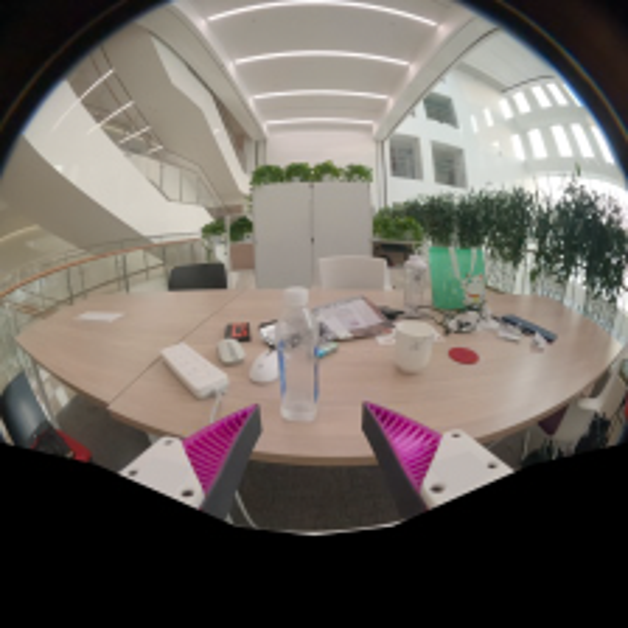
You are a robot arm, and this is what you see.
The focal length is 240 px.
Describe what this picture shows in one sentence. A gripper with two magenta-lined fingers faces a wooden table holding bottles, a mug, a power strip and other clutter, in a bright atrium with plants.
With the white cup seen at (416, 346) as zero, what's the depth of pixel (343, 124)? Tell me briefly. Approximately 5.65 m.
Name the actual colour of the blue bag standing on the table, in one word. Green
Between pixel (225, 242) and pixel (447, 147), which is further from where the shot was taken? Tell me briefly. That would be pixel (447, 147).
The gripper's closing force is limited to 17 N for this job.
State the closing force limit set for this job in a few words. 17 N
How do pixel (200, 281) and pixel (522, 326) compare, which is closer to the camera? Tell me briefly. Closer: pixel (522, 326)
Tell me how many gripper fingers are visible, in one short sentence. Two gripper fingers are visible.
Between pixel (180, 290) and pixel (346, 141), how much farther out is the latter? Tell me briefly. It's 4.74 m deeper.
